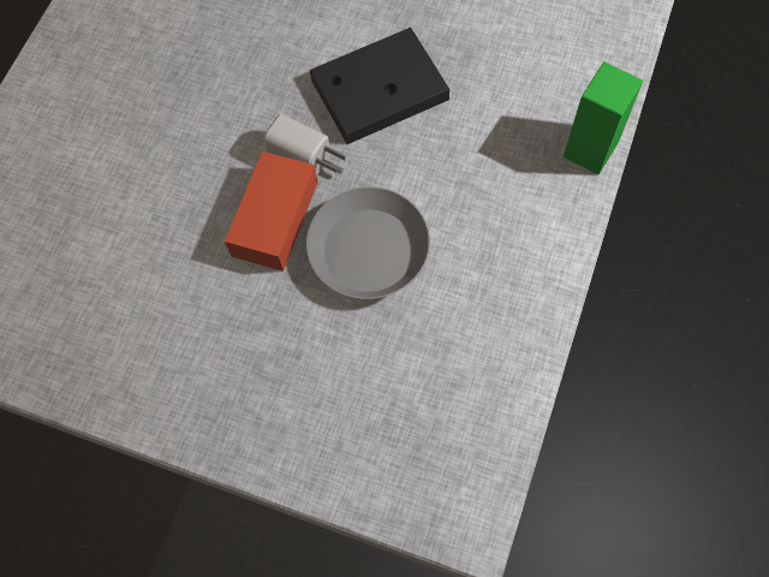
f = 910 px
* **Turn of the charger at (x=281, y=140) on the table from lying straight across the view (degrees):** 30 degrees
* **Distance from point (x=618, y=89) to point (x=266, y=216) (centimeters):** 27 cm
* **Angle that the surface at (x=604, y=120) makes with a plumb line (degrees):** 0 degrees
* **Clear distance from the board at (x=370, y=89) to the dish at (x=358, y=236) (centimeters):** 5 cm
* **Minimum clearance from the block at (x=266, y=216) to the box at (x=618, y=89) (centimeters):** 20 cm
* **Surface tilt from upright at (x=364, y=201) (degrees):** 37 degrees
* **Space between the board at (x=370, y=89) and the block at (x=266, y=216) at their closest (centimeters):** 4 cm
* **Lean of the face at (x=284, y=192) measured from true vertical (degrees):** 90 degrees
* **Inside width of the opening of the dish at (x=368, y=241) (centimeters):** 9 cm
